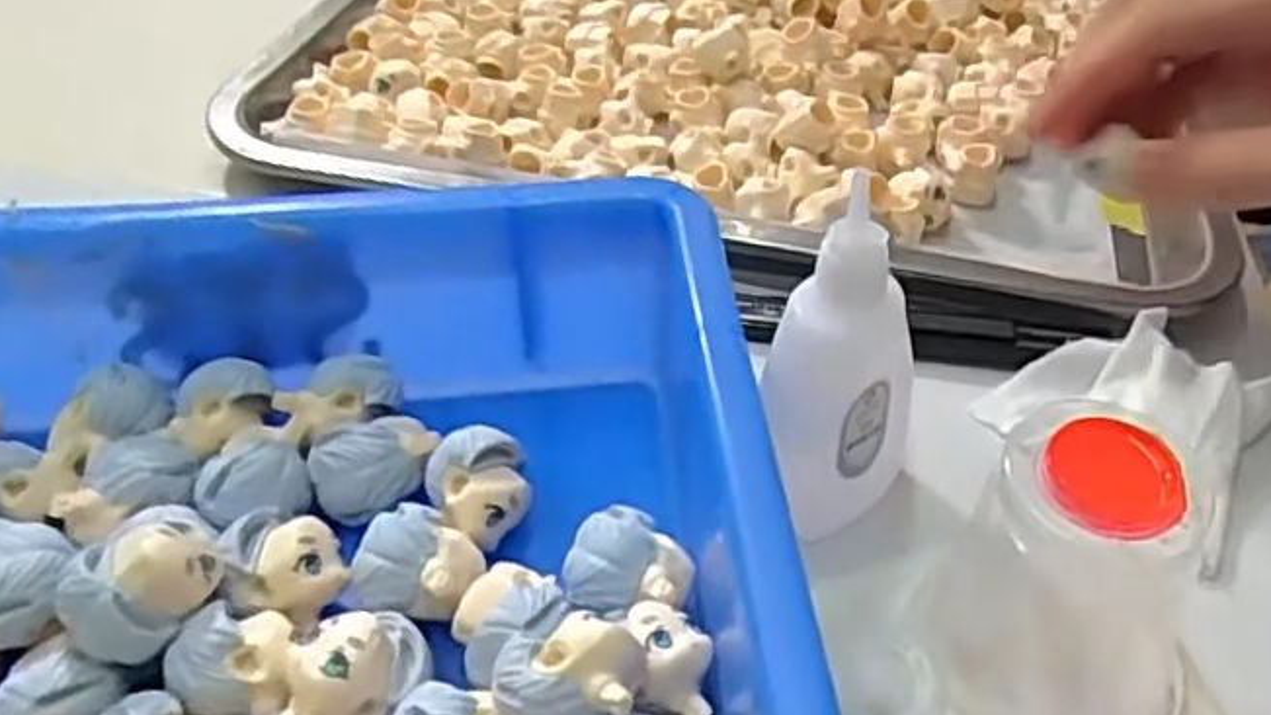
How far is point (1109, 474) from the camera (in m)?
0.211
